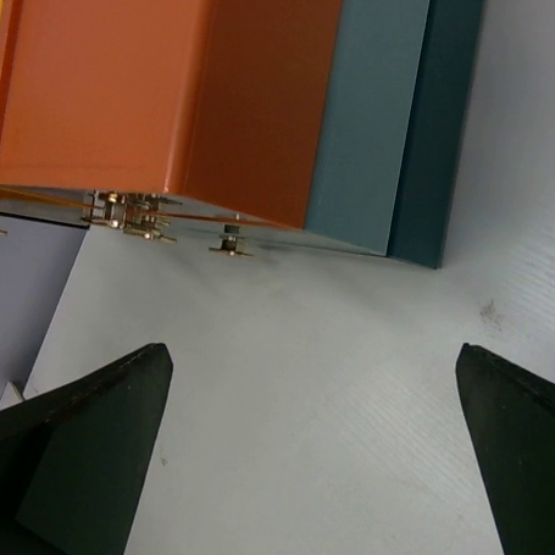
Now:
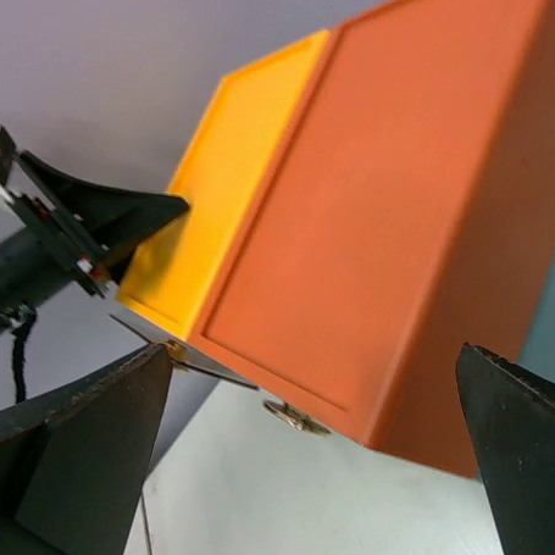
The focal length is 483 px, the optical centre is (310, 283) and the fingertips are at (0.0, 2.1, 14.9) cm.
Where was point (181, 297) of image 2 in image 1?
out of view
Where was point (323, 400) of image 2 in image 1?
[122, 169]
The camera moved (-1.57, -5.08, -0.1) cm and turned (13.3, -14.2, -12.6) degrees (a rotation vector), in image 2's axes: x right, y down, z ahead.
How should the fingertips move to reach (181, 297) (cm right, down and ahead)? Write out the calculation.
In image 1: out of view, so can't triangulate
Estimated depth ≈ 31.2 cm
Right of the camera = (x - centre x) × depth / focal length = (181 - 310) × 31.2 / 483 = -8.3 cm
Down from the camera = (y - centre y) × depth / focal length = (297 - 283) × 31.2 / 483 = 0.9 cm
Offset = (right, down, depth) - fingertips = (-8.3, 0.9, 31.2) - (0.0, 2.1, 14.9) = (-8.3, -1.2, 16.3) cm
Would the fingertips close on that exact spot? no
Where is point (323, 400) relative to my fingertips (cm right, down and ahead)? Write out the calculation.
In image 1: (122, 169)
Lens distortion: small
Corrected for the turn = (122, 169) rotated by (-13.3, 14.2, 12.6) degrees = (268, 264)
Parallax in y = 264 - 400 = -136 px
Pixels from centre = 264 - 283 = -19 px
Depth = (focal length × move down - pixels from centre × move ahead) / parallax = (483 × (-5.08) - (-19) × (-0.1)) / (-136) = (-2453.64 - 1.9) / (-136) = -2455.54 / (-136) = 18.1 cm
Right of the camera = (x - centre x) × depth / focal length = (323 - 310) × 18.1 / 483 = 0.5 cm
Down from the camera = (y - centre y) × depth / focal length = (400 - 283) × 18.1 / 483 = 4.4 cm
Offset = (right, down, depth) - fingertips = (0.5, 4.4, 18.1) - (0.0, 2.1, 14.9) = (0.5, 2.3, 3.2) cm
Would the fingertips close on that exact spot? no
